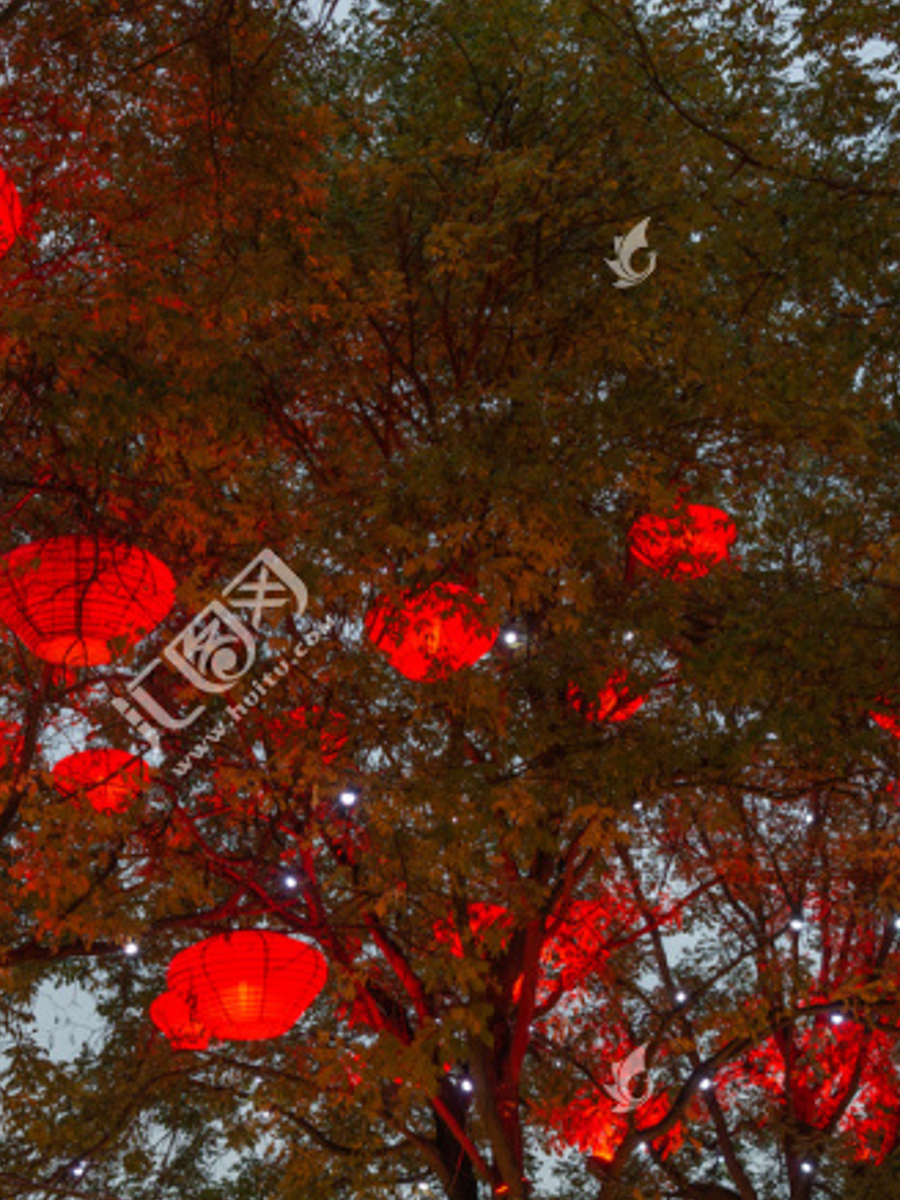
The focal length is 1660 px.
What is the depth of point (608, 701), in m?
7.23
